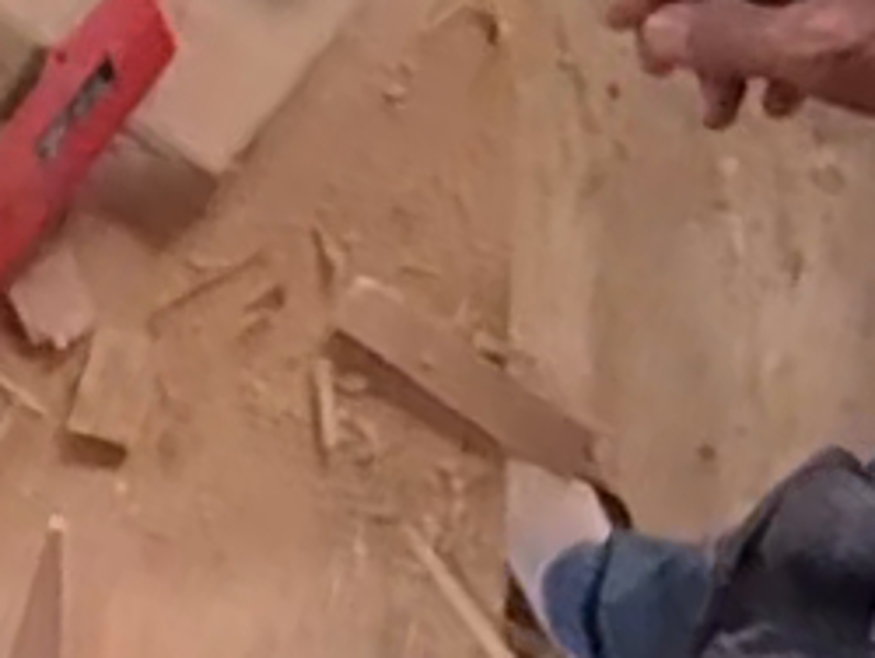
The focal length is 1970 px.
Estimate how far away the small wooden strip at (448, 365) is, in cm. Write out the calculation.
Edges: (337, 294), (591, 476)
Actual size ≈ 9.7 cm
Size in pixels = √((591 − 337)² + (476 − 294)²) = 312 px
Distance from the camera = focal length × actual size / size in pixels = 1970 × 9.7 / 312 = 61.2 cm
